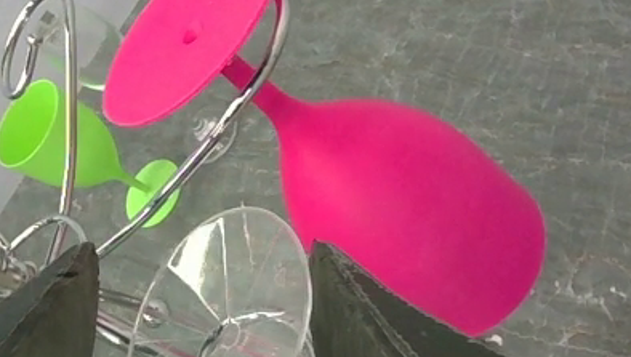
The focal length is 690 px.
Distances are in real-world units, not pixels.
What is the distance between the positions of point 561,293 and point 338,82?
0.865 ft

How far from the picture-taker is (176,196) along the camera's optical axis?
66.7 centimetres

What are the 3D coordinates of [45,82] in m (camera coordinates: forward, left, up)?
(0.573, 0.234, 0.084)

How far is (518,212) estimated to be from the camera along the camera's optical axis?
277 mm

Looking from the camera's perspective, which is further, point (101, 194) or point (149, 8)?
point (101, 194)

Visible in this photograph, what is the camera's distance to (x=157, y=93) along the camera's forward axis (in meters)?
0.20

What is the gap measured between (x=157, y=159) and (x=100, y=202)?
8.6 centimetres

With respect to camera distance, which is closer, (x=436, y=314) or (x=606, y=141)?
(x=436, y=314)

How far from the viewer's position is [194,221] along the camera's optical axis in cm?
64.8

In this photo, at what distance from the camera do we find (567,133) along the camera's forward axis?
0.50 meters

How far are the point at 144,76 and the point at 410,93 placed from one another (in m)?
0.39

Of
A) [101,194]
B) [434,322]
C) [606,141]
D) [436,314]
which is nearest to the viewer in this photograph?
[434,322]

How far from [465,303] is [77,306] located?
7.31 inches

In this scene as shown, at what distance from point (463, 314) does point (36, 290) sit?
0.652 feet

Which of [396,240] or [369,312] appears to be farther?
[396,240]

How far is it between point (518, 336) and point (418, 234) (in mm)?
244

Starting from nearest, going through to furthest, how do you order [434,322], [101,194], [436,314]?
[434,322], [436,314], [101,194]

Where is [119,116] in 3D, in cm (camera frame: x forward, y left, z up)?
(20.8, 6.1, 1.9)

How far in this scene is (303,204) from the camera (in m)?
0.25

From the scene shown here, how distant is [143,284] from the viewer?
0.65m

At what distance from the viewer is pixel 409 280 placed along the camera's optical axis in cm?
25.5

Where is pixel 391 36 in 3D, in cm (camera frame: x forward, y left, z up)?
(61.7, -6.3, 12.4)

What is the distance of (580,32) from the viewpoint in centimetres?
52.8
